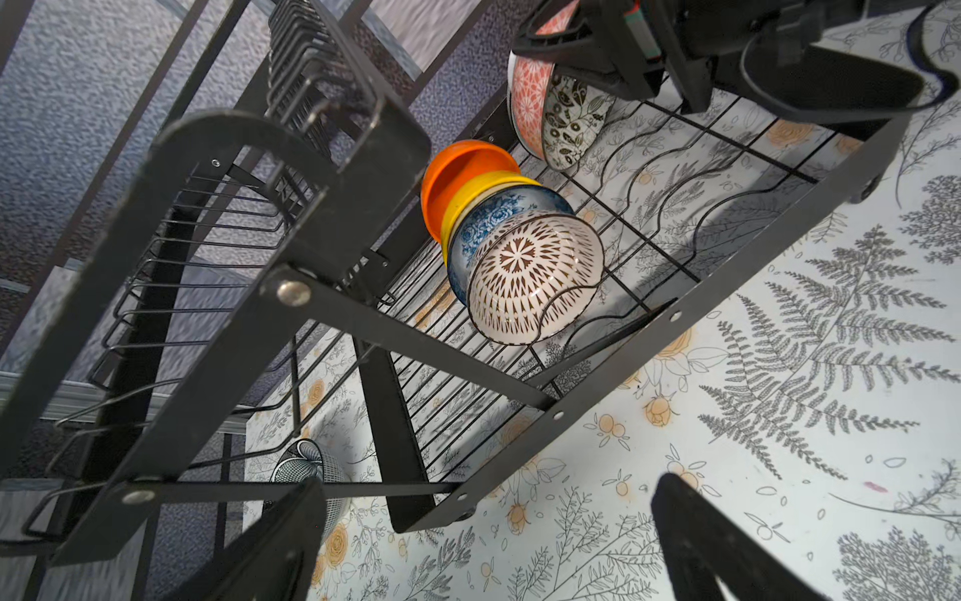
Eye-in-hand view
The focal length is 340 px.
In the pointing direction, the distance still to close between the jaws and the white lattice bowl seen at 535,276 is 22 centimetres.
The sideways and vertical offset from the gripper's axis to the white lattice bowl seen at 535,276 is 5 centimetres right and 3 centimetres down.
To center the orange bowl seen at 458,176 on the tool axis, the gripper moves 3 centimetres left and 4 centimetres up.
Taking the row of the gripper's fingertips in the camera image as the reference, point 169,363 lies above it.
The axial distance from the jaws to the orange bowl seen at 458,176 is 26 centimetres.
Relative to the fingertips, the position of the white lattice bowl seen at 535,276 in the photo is higher.
